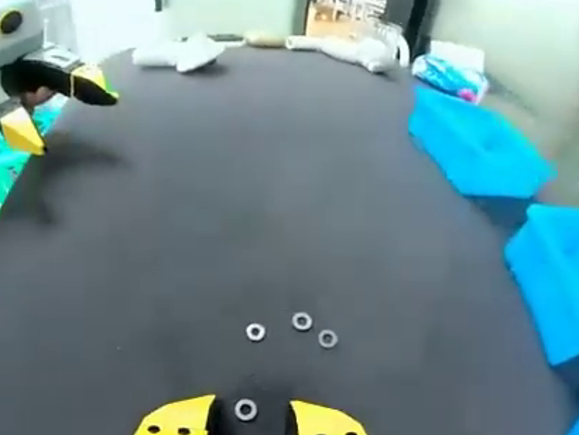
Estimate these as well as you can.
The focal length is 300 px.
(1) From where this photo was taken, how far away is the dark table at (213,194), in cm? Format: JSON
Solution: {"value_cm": 19.9}
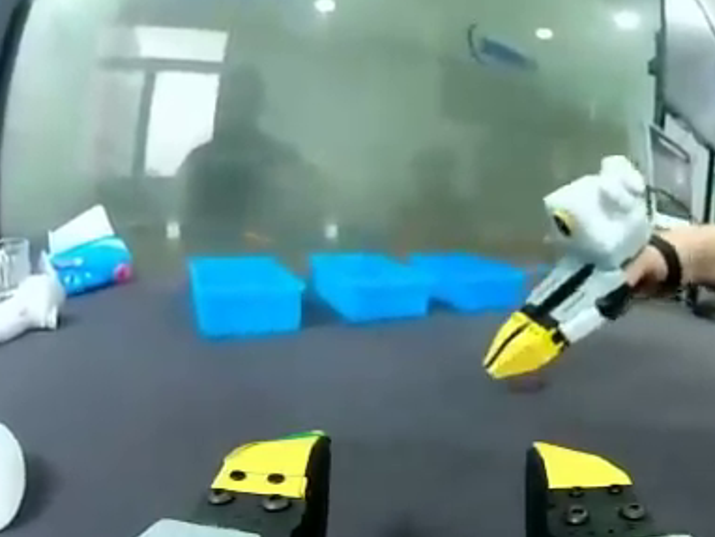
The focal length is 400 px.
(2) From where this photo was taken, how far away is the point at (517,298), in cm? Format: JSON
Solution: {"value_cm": 57.0}
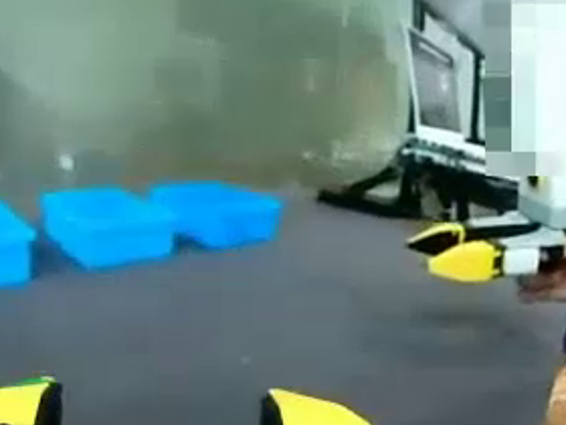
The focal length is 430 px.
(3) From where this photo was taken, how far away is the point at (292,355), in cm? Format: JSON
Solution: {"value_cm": 31.4}
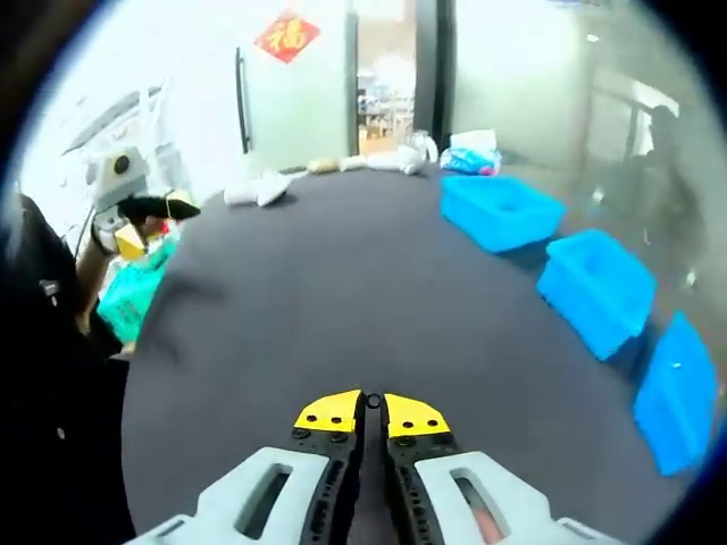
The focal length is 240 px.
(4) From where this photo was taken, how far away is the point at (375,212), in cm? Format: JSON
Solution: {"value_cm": 33.0}
